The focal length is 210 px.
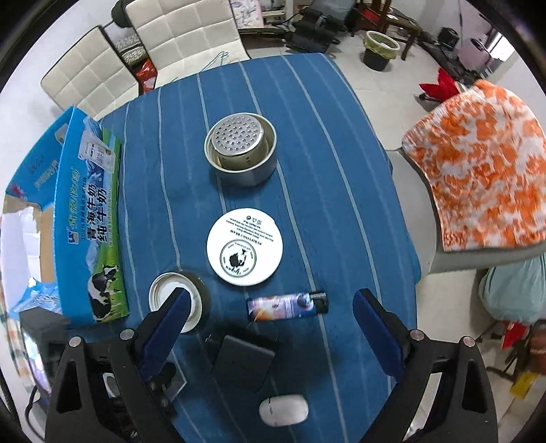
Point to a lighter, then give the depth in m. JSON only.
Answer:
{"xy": [288, 305], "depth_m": 0.199}

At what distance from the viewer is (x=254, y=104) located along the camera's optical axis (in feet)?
0.779

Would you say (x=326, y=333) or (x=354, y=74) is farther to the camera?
(x=354, y=74)

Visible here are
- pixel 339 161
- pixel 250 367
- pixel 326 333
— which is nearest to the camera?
pixel 250 367

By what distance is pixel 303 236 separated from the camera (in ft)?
0.703

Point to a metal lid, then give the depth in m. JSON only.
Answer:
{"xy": [161, 290], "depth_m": 0.194}

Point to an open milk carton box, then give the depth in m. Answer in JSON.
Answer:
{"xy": [90, 218], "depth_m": 0.172}

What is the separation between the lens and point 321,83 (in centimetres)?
23.8

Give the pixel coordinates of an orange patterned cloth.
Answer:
(484, 163)

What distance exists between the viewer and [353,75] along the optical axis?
3.526 ft

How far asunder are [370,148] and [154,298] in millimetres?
303

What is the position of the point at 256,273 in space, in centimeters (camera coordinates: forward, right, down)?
(17.9, -1.2, 3.6)

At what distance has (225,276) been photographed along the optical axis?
0.179 meters

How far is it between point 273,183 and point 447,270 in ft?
1.832

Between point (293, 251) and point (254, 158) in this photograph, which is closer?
point (254, 158)

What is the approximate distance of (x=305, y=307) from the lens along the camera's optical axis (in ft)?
0.648

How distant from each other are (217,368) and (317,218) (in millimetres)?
190

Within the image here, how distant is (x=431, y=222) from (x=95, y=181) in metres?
0.760

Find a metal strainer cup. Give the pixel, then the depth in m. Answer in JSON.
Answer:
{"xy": [240, 148], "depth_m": 0.175}

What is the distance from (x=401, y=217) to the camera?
212 millimetres

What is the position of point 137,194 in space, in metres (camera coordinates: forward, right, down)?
(0.231, -0.174, -0.049)

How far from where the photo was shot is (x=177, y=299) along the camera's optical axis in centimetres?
9.5

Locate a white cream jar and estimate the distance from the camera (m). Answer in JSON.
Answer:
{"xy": [245, 245], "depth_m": 0.181}
